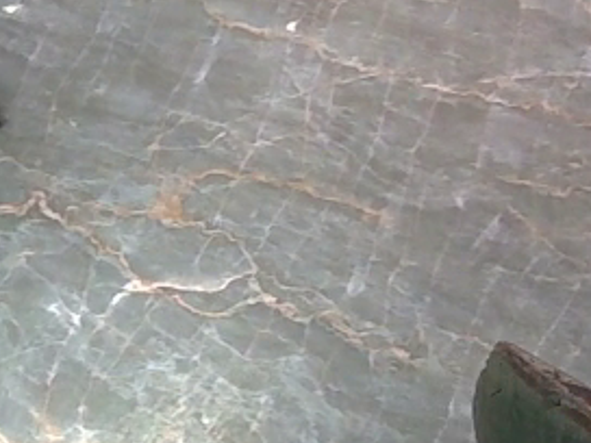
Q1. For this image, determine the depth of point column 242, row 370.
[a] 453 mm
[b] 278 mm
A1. [b]

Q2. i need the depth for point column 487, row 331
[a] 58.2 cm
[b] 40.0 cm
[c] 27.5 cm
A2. [c]

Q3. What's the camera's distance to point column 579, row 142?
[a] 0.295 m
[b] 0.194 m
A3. [a]

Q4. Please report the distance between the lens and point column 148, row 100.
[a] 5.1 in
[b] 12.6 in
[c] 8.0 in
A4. [b]

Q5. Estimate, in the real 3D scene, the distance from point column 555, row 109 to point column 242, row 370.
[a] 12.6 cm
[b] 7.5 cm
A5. [a]

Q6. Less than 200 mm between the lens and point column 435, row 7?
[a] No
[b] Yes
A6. [a]

